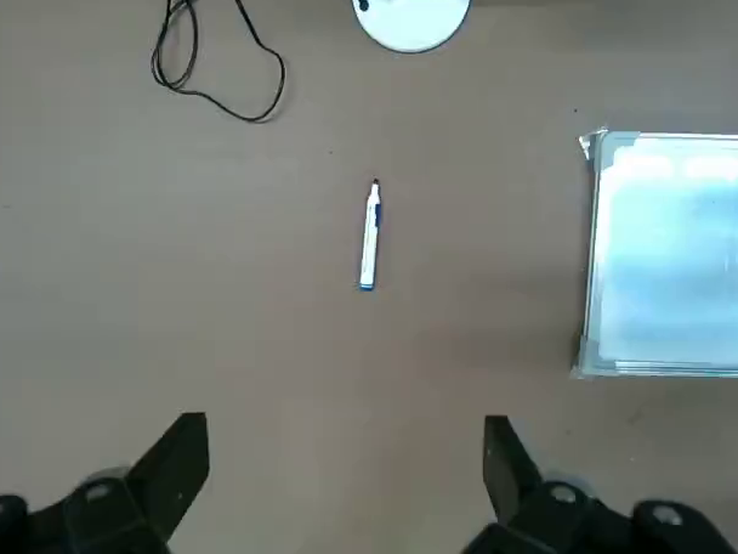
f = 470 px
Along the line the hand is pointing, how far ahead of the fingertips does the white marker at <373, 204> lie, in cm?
Approximately 43.3 centimeters
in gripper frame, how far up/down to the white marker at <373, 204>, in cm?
Up: 7.5 centimeters
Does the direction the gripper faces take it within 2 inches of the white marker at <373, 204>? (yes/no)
No
